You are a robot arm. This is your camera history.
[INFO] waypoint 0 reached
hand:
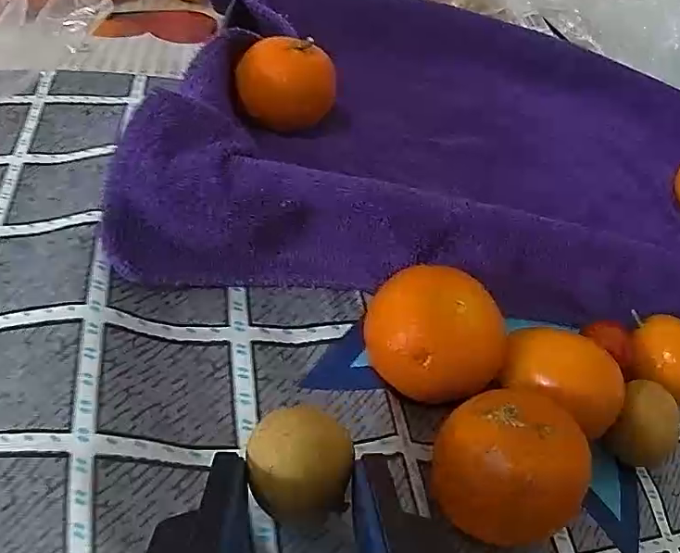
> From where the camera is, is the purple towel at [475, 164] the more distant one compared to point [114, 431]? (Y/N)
Y
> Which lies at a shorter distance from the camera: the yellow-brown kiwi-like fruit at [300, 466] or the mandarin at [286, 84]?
The yellow-brown kiwi-like fruit
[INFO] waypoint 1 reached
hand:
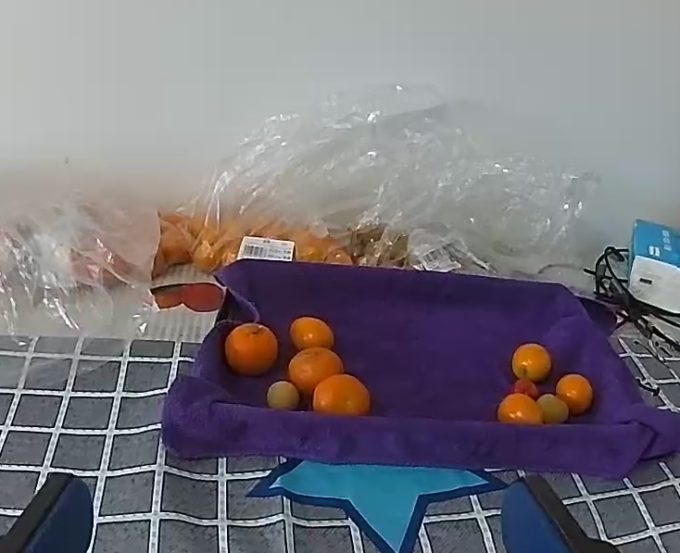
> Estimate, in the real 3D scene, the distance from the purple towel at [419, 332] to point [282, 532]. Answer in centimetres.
24.6 cm
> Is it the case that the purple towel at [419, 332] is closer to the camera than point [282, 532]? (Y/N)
N
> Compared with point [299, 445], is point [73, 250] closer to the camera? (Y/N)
N
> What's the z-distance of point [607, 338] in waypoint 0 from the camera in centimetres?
16.9 cm
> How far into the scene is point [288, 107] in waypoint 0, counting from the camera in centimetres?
21.3 cm
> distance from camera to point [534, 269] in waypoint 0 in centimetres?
17.6 cm
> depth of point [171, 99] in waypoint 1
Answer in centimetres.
59.3 cm
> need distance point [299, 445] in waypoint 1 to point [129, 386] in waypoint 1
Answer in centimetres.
14.8 cm
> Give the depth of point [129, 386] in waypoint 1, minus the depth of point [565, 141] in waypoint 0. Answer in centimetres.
12.7 cm
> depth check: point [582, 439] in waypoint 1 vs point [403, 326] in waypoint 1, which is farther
Point [403, 326] in waypoint 1
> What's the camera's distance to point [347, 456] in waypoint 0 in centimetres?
11.4 cm
